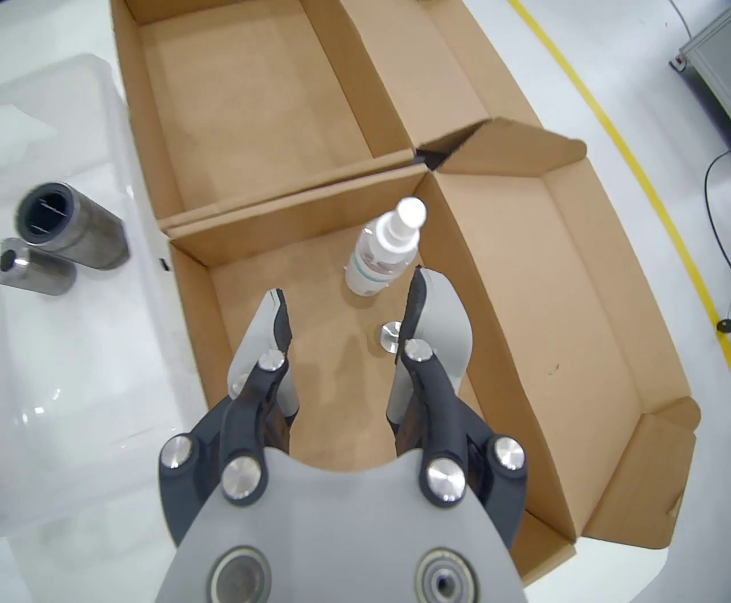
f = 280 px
Out of point (527, 210) and the dark steel cylinder seen at (71, 224), which is closer in?
the dark steel cylinder seen at (71, 224)

What's the 3D distance point (301, 419) to the small white spray bottle seen at (385, 251), in centimeters?
17.2 cm

Does the camera see point (573, 369) at a greater distance than the small white spray bottle seen at (385, 251)? True or false?
true

Need depth of point (301, 419) from the camera. In centimeters, please.
24.1 cm

How far into the scene is point (68, 232), counting from the camera, in centimeters?
18.4 cm

